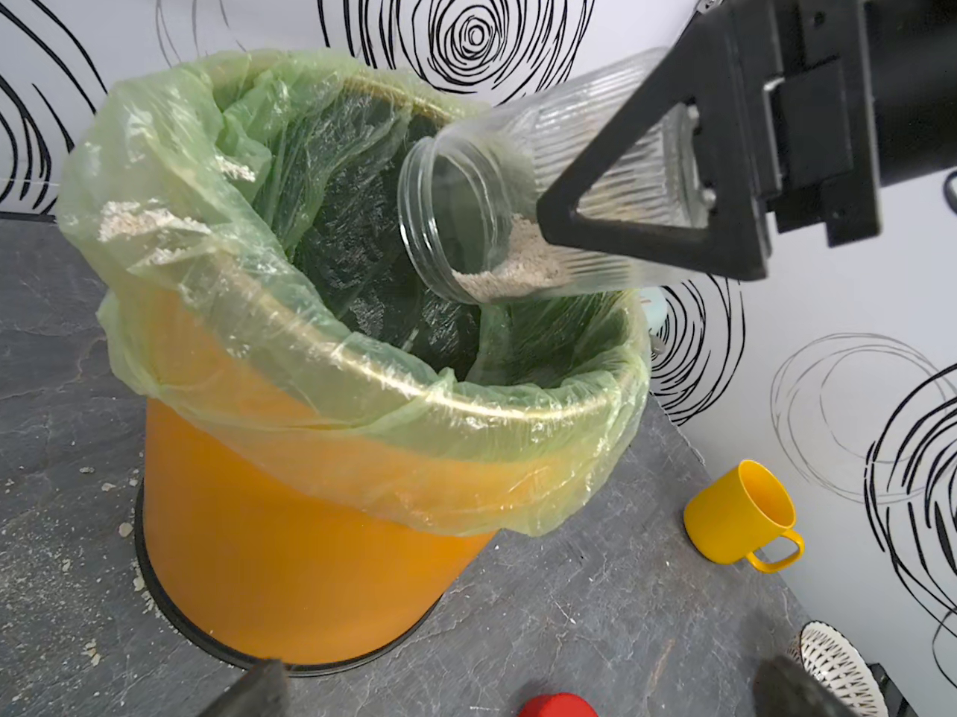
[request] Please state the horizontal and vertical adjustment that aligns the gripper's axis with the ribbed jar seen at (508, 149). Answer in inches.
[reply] 0.2 left, 3.1 up
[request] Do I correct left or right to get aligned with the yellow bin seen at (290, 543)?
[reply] left
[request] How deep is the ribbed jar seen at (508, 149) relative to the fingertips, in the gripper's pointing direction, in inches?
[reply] 6.0
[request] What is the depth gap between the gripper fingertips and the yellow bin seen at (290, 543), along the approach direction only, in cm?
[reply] 10.9
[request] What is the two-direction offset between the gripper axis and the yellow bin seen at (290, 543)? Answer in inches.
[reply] 4.1 left, 2.7 down
